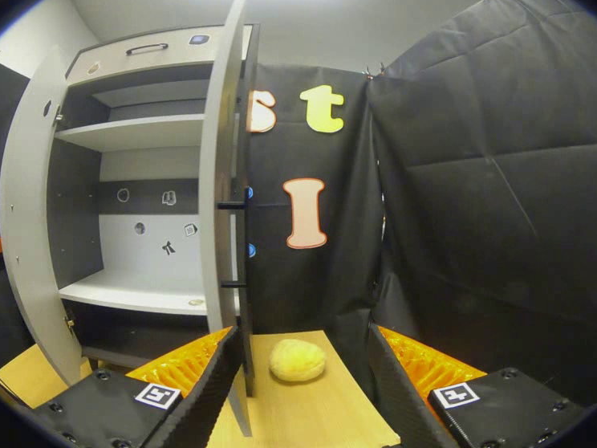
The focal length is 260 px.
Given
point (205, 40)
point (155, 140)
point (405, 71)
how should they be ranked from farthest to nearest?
point (405, 71) > point (155, 140) > point (205, 40)

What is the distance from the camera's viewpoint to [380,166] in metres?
0.29

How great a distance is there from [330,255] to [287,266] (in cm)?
5.4

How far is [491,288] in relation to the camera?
15.4 centimetres

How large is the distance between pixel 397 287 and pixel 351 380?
133 millimetres

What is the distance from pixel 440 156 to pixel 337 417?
249mm

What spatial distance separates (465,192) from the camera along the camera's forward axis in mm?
176

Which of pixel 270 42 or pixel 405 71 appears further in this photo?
pixel 270 42

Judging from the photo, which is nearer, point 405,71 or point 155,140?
point 155,140

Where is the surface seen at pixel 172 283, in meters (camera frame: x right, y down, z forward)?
(-0.108, 0.057, 0.196)

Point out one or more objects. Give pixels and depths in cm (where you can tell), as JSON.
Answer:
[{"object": "desk", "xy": [304, 425]}, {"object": "yellow ball", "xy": [298, 360], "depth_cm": 17.7}]

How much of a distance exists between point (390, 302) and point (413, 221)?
0.11 metres

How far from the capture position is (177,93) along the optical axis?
0.567ft

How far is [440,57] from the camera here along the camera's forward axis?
0.578ft

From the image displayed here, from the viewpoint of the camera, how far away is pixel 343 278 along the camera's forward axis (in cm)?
30.1

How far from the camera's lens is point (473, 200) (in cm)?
16.9

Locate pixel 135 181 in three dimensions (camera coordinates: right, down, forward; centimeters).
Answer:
(-14.1, -4.2, 18.9)

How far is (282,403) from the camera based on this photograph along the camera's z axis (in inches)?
5.75
